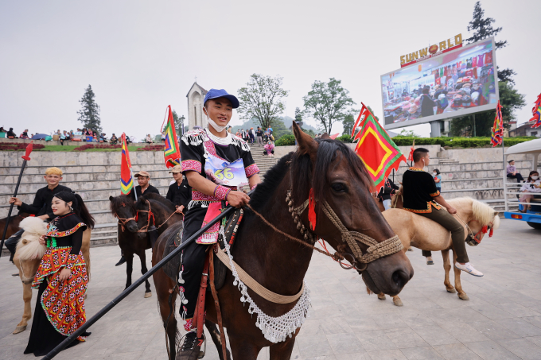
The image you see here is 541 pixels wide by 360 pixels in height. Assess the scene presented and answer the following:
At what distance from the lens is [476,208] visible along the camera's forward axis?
201 inches

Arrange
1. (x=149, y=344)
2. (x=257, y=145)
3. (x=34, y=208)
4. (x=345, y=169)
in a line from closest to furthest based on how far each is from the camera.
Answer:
(x=345, y=169) < (x=149, y=344) < (x=34, y=208) < (x=257, y=145)

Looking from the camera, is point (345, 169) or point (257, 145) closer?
point (345, 169)

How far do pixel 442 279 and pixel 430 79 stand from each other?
29138mm

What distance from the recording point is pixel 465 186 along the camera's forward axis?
16438 millimetres

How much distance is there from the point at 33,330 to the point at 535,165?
15.1 metres

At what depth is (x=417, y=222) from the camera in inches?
190

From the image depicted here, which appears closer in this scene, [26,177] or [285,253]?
[285,253]

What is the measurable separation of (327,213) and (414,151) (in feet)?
14.8

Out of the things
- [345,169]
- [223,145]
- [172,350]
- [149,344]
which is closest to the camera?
[345,169]

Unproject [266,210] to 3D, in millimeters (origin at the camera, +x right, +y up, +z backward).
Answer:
(-24, -210, -1752)

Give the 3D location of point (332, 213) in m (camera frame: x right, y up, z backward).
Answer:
(0.33, -0.18, -1.36)

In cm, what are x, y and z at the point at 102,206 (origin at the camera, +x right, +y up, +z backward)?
(-868, -135, -1338)

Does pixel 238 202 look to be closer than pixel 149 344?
Yes

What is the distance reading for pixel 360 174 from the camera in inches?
54.2

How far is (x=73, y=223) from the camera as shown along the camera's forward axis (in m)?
3.96

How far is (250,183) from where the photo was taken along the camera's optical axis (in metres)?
2.35

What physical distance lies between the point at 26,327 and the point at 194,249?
4830 mm

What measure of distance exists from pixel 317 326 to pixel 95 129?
68.4 meters

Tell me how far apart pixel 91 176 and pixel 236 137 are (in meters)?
16.0

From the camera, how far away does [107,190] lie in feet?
45.9

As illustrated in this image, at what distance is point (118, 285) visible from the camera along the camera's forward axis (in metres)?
6.13

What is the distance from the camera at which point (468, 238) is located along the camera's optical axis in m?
5.27
